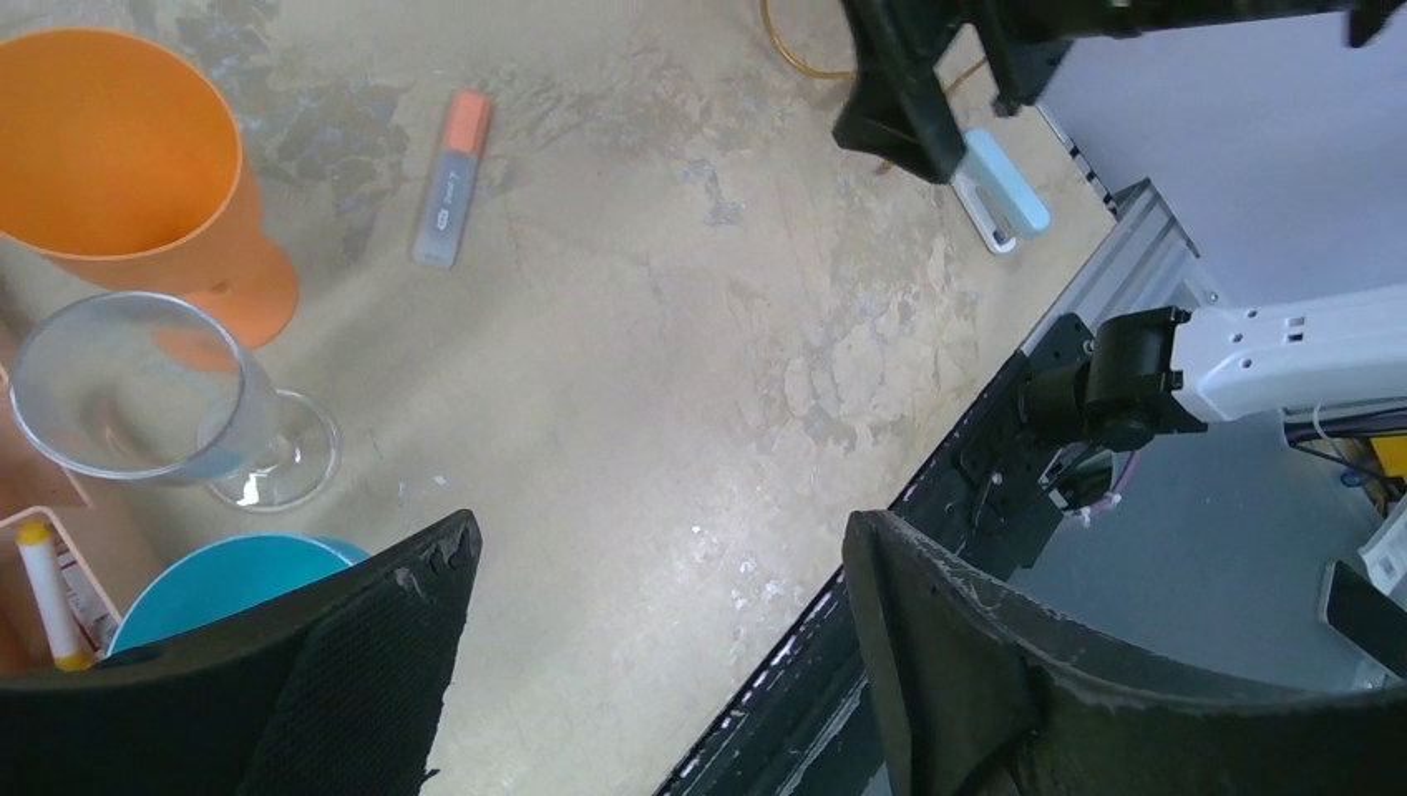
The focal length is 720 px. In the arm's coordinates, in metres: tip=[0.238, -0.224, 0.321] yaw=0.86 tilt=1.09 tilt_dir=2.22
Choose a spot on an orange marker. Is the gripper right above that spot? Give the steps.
Orange marker: pixel (467, 123)
Spot straight below the gripper: (506, 549)
Offset right in the picture ≈ -0.044 m
Offset up in the picture ≈ 0.259 m
Picture right, in the arm's axes = (cos(yaw), sin(yaw)) = (cos(0.86), sin(0.86)) = (0.652, 0.758)
Picture up, in the arm's axes = (-sin(yaw), cos(yaw)) = (-0.758, 0.652)
Move = offset right × picture right + offset up × picture up = -0.044 × (0.652, 0.758) + 0.259 × (-0.758, 0.652) = (-0.225, 0.136) m
Goal = tip + move = (0.238, -0.224) + (-0.225, 0.136) = (0.013, -0.088) m
Length of the move = √((-0.225)² + 0.136²) = 0.263 m
Lined up (within 0.02 m)? 0.263 ≥ 0.02, so no
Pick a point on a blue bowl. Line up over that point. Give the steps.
Blue bowl: pixel (241, 571)
Spot straight below the gripper: (506, 549)
Offset right in the picture ≈ -0.107 m
Offset up in the picture ≈ -0.012 m
Picture right, in the arm's axes = (cos(yaw), sin(yaw)) = (cos(0.86), sin(0.86)) = (0.652, 0.758)
Picture up, in the arm's axes = (-sin(yaw), cos(yaw)) = (-0.758, 0.652)
Move = offset right × picture right + offset up × picture up = -0.107 × (0.652, 0.758) + (-0.012) × (-0.758, 0.652) = (-0.061, -0.089) m
Goal = tip + move = (0.238, -0.224) + (-0.061, -0.089) = (0.177, -0.313) m
Length of the move = √((-0.061)² + (-0.089)²) = 0.108 m
Already lined up (within 0.02 m)? 0.108 ≥ 0.02, so no
